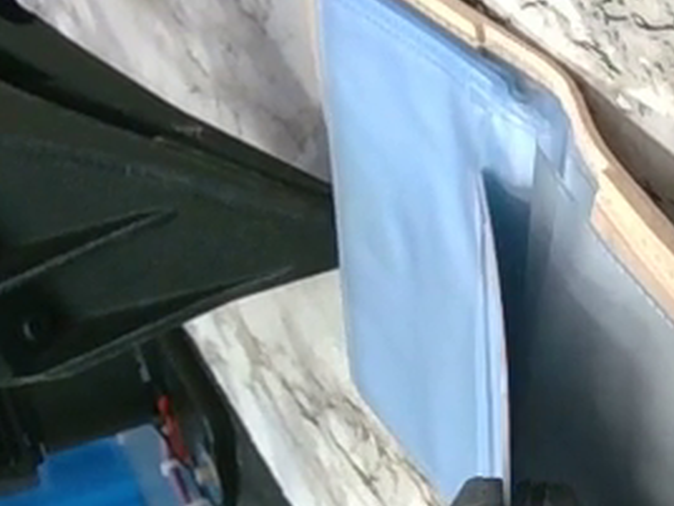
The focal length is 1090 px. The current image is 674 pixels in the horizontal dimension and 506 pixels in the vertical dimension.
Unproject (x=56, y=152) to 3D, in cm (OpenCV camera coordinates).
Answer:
(-5.1, -1.8, 22.2)

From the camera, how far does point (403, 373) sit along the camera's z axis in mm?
209

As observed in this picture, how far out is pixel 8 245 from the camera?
0.242 m

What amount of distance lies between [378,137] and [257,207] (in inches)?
1.58

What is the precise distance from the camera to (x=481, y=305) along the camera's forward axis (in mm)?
173

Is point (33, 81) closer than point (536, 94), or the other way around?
point (536, 94)

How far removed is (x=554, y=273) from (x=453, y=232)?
0.029 meters

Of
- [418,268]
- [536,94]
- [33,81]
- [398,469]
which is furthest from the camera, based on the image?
[398,469]

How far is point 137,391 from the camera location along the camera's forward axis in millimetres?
541

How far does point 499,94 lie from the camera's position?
0.160 meters

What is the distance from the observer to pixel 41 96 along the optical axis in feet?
0.776

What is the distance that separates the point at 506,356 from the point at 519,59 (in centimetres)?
4.4

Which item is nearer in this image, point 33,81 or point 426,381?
point 426,381

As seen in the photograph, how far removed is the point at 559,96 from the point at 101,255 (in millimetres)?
123

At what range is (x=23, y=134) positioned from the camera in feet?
0.725

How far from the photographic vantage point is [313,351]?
0.313m

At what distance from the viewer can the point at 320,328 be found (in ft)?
0.991

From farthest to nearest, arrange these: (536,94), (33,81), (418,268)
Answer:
(33,81) > (418,268) > (536,94)

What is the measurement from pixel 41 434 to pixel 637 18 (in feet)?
1.447

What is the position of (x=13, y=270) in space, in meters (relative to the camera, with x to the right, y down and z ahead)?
(-0.064, 0.004, 0.240)

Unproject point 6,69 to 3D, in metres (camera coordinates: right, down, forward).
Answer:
(-0.063, -0.035, 0.236)

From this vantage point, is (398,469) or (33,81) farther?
(398,469)

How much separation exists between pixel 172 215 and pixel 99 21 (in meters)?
0.255
